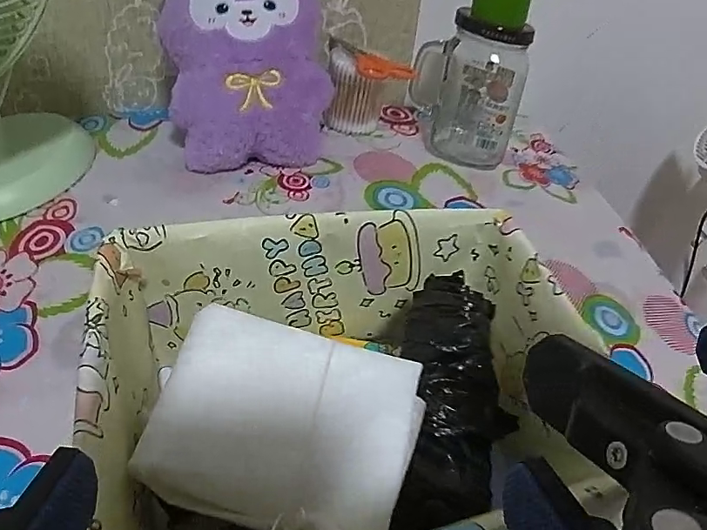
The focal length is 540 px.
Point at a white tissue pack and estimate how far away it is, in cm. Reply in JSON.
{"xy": [272, 421], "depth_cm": 16.8}
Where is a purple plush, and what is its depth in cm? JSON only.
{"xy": [239, 21], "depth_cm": 38.3}
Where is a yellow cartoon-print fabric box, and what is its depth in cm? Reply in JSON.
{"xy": [331, 272], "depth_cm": 25.1}
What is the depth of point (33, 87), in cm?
47.7
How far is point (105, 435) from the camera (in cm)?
16.0
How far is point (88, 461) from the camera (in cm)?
10.8
